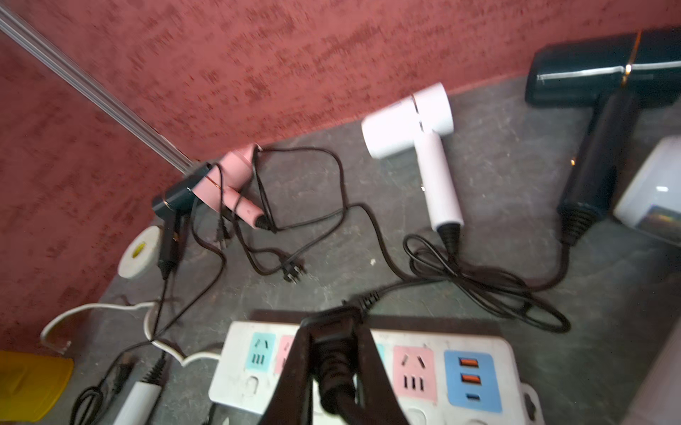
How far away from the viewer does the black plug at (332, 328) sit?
0.091 metres
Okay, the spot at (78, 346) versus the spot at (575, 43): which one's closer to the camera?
the spot at (575, 43)
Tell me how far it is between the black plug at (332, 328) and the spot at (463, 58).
0.434 metres
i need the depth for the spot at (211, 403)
0.295 metres
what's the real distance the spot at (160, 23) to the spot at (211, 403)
0.589 metres
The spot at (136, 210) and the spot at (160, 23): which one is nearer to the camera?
the spot at (160, 23)
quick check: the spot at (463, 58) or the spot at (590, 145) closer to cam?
the spot at (590, 145)
